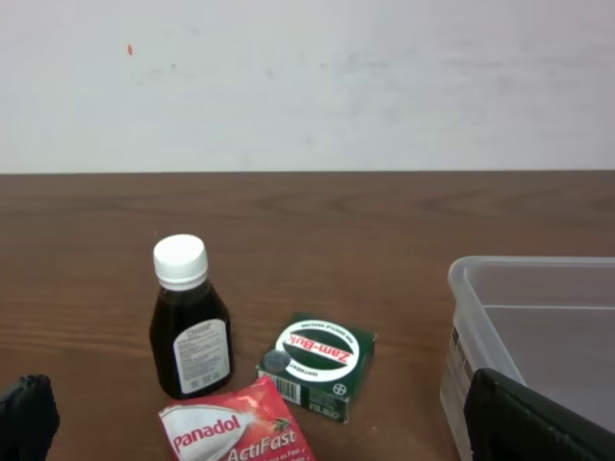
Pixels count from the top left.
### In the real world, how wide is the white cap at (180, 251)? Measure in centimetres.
Probably around 2.9 centimetres.

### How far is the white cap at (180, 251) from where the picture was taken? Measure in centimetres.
Around 24.8 centimetres.

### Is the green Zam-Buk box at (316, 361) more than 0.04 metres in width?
Yes.

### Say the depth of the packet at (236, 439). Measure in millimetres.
It's roughly 227 millimetres from the lens.

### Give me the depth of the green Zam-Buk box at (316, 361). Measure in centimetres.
Around 28.2 centimetres.

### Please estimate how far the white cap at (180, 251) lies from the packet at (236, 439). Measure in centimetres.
My estimate is 10.6 centimetres.

